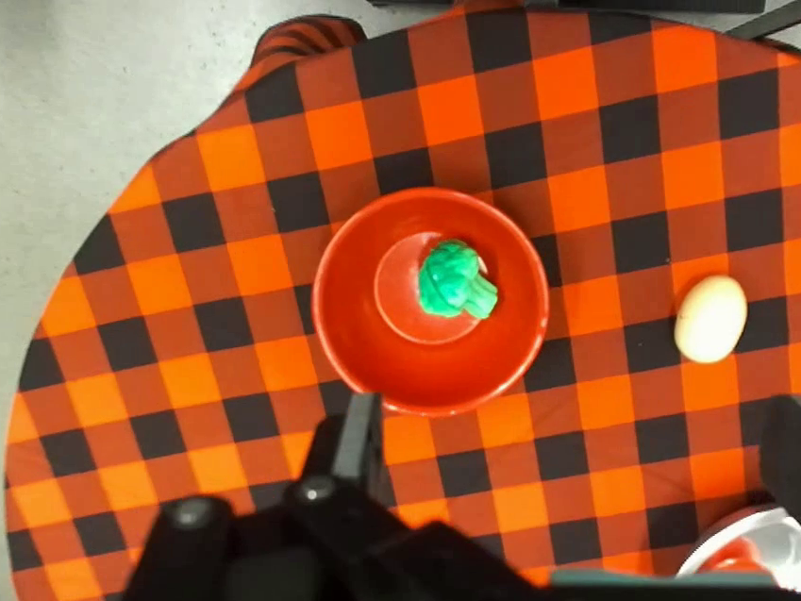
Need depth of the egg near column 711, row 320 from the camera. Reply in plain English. Along the camera's viewing axis, the egg near column 711, row 320 is 51.0 centimeters out.
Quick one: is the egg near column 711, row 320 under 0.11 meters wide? Yes.
